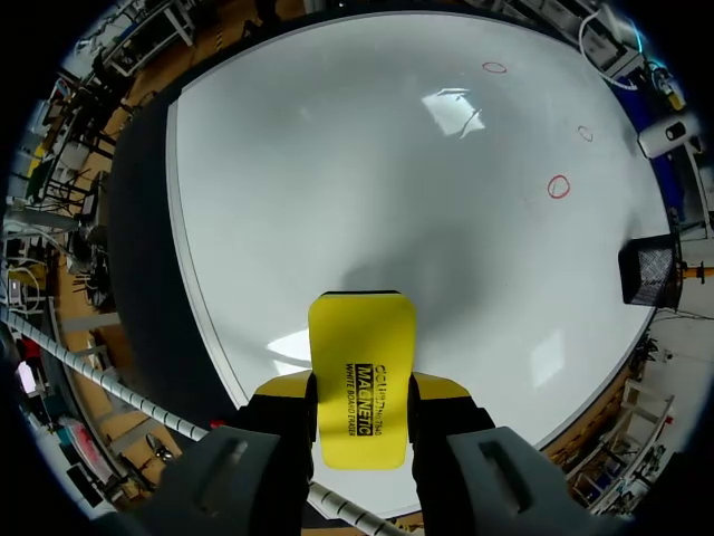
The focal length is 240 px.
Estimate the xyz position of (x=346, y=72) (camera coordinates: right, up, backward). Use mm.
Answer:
(-16, 195, -166)

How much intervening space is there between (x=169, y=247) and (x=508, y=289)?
297 millimetres

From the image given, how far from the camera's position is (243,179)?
0.538 feet

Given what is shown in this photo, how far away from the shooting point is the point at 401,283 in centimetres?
16.1

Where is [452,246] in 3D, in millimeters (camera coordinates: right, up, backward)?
(65, 20, -161)

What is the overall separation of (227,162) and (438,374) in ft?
0.812

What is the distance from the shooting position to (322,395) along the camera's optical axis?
0.094 metres

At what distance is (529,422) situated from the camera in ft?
0.516

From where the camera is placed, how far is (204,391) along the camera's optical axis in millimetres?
161

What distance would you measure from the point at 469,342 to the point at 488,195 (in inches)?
4.55

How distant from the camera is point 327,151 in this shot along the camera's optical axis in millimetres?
164

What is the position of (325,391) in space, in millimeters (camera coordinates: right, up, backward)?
(-17, -52, -94)

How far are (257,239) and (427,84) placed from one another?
0.689ft

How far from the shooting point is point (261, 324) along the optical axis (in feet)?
0.530

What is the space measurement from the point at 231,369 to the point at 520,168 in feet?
1.002

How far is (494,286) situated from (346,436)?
0.145 metres

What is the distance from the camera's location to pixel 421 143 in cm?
16.3

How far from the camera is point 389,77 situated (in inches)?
6.51
